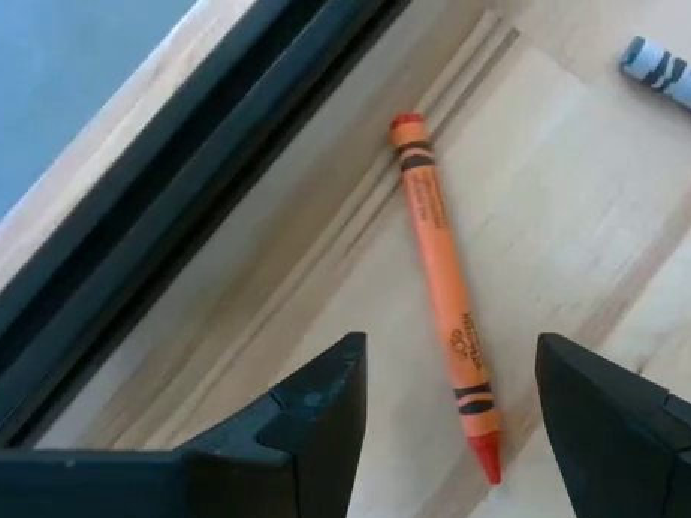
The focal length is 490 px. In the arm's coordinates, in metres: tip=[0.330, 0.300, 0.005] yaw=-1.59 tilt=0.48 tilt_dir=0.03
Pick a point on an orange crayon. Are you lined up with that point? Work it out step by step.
Orange crayon: pixel (444, 301)
Spot straight below the gripper: (458, 357)
Gap right in the picture ≈ -0.003 m
Gap up in the picture ≈ 0.013 m
Picture right, in the arm's axes = (cos(yaw), sin(yaw)) = (cos(-1.59), sin(-1.59)) = (-0.019, -1.000)
Picture up, in the arm's axes = (-sin(yaw), cos(yaw)) = (1.000, -0.019)
Move = gap right × picture right + gap up × picture up = -0.003 × (-0.019, -1.000) + 0.013 × (1.000, -0.019) = (0.013, 0.003) m
Goal = tip + move = (0.330, 0.300) + (0.013, 0.003) = (0.343, 0.303) m
Distance to move = √(0.013² + 0.003²) = 0.013 m
Lined up (within 0.02 m)? 0.013 < 0.02, so yes
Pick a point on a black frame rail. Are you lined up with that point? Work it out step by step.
Black frame rail: pixel (129, 225)
Spot straight below the gripper: (458, 357)
Gap right in the picture ≈ -0.069 m
Gap up in the picture ≈ 0.028 m
Picture right, in the arm's axes = (cos(yaw), sin(yaw)) = (cos(-1.59), sin(-1.59)) = (-0.019, -1.000)
Picture up, in the arm's axes = (-sin(yaw), cos(yaw)) = (1.000, -0.019)
Move = gap right × picture right + gap up × picture up = -0.069 × (-0.019, -1.000) + 0.028 × (1.000, -0.019) = (0.029, 0.068) m
Goal = tip + move = (0.330, 0.300) + (0.029, 0.068) = (0.359, 0.368) m
Distance to move = √(0.029² + 0.068²) = 0.074 m
Lined up (within 0.02 m)? 0.074 ≥ 0.02, so no
